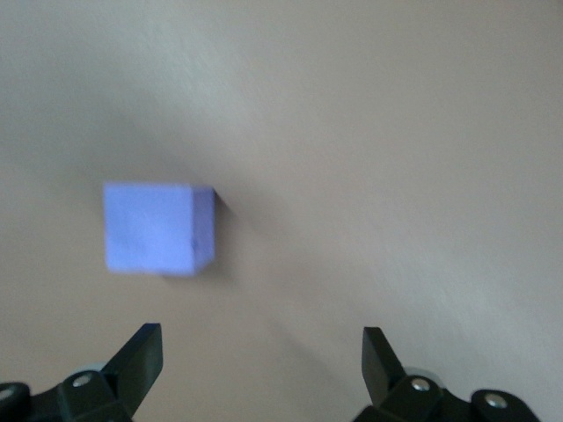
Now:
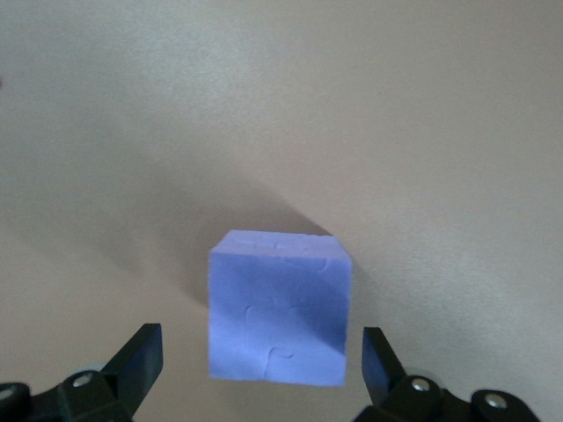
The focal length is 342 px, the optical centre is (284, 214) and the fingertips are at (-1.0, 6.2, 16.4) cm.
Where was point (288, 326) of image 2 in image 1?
[153, 231]
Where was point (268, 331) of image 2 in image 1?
[142, 235]
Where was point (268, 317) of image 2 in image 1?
[141, 226]
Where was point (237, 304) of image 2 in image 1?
[122, 221]
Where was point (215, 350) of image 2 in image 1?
[111, 251]
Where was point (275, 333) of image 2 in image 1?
[146, 236]
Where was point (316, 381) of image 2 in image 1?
[172, 265]
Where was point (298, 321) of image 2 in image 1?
[160, 227]
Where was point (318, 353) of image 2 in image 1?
[173, 247]
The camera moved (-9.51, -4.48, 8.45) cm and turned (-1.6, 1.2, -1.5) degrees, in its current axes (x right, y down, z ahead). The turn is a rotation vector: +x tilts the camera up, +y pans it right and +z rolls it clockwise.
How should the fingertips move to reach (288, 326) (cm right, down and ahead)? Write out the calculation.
In image 1: (153, 231)
Lens distortion: small
Without the rotation = (153, 231) rotated by (1.6, -1.2, 1.5) degrees = (145, 218)
Disparity in x = 145 − 288 = -143 px
Pixels from centre = 145 − 284 = -139 px
Depth = (focal length × move right − pixels from centre × move ahead) ÷ disparity = (342 × (-9.51) − (-139) × 8.45) ÷ (-143) = (-3252.42 − (-1174.55)) ÷ (-143) = -2077.87 ÷ (-143) = 14.5 cm
Right of the camera = (x − centre x) × depth ÷ focal length = (288 − 284) × 14.5 ÷ 342 = 0.2 cm
Down from the camera = (y − centre y) × depth ÷ focal length = (326 − 214) × 14.5 ÷ 342 = 4.7 cm
From the fingertips = (right, down, depth) − fingertips = (0.2, 4.7, 14.5) − (-1.0, 6.2, 16.4) = (1.2, -1.5, -1.9) cm
Between the fingers? maybe
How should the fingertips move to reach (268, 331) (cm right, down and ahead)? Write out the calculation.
In image 1: (142, 235)
Lens distortion: small
Without the rotation = (142, 235) rotated by (1.6, -1.2, 1.5) degrees = (133, 222)
Disparity in x = 133 − 268 = -135 px
Pixels from centre = 133 − 284 = -151 px
Depth = (focal length × move right − pixels from centre × move ahead) ÷ disparity = (342 × (-9.51) − (-151) × 8.45) ÷ (-135) = (-3252.42 − (-1275.95)) ÷ (-135) = -1976.47 ÷ (-135) = 14.6 cm
Right of the camera = (x − centre x) × depth ÷ focal length = (268 − 284) × 14.6 ÷ 342 = -0.7 cm
Down from the camera = (y − centre y) × depth ÷ focal length = (331 − 214) × 14.6 ÷ 342 = 5.0 cm
From the fingertips = (right, down, depth) − fingertips = (-0.7, 5.0, 14.6) − (-1.0, 6.2, 16.4) = (0.3, -1.2, -1.8) cm
Between the fingers? maybe
